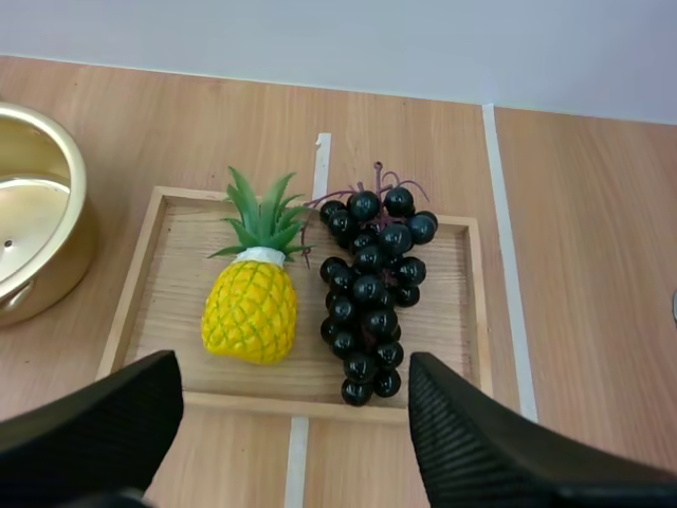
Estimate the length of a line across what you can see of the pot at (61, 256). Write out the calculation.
True span ≈ 13.2 cm
Edges: (48, 119), (48, 306)
Span in the image = 306 - 119 = 187 px
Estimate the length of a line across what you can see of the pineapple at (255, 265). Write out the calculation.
True span ≈ 11.2 cm
Edges: (244, 360), (264, 198)
Span in the image = sqrt((264 - 244)^2 + (360 - 198)^2) = 163 px
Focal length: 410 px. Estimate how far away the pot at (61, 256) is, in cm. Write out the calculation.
Depth = focal length * true span / span in the image = 410 * 13.2 / 187 = 28.9 cm
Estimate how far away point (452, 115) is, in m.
0.412
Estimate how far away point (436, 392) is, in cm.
9.3
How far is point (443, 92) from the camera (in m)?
0.412
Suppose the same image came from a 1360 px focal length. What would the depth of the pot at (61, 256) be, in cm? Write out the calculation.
Depth = focal length * true span / span in the image = 1360 * 13.2 / 187 = 96.0 cm
